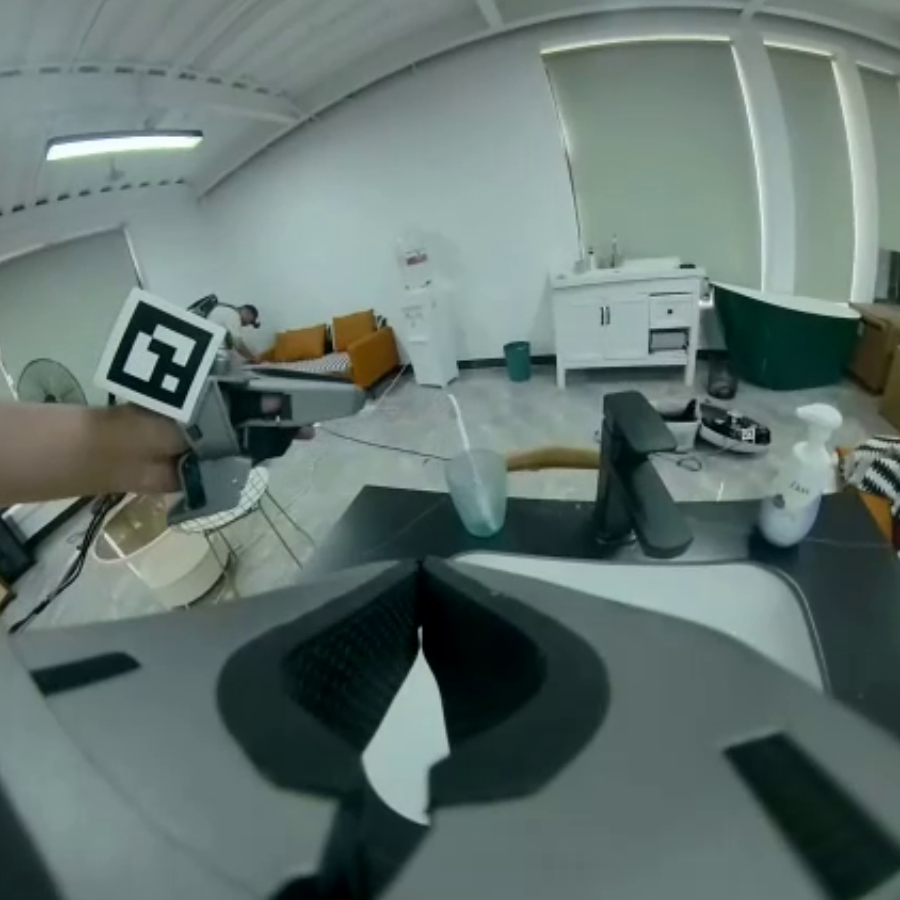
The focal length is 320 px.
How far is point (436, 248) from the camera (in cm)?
255.8
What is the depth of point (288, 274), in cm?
322.2
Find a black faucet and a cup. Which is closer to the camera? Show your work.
Black faucet: pixel (632, 502), depth ≈ 24.8 cm
Cup: pixel (476, 476), depth ≈ 38.3 cm
Comparison: 24.8 < 38.3
Closer: black faucet
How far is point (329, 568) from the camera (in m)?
0.41
